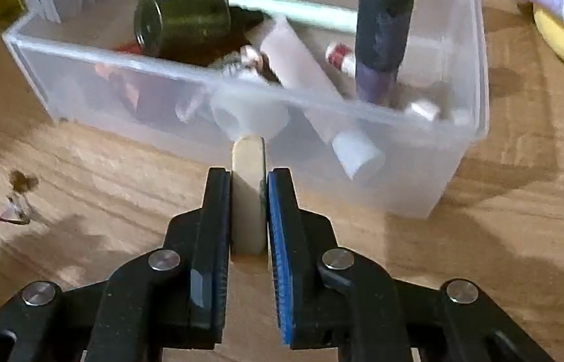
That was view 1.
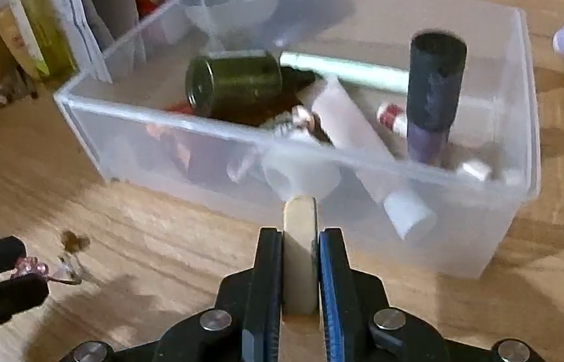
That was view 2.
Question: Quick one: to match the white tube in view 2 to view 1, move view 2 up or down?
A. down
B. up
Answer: B

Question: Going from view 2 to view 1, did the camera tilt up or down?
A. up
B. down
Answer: B

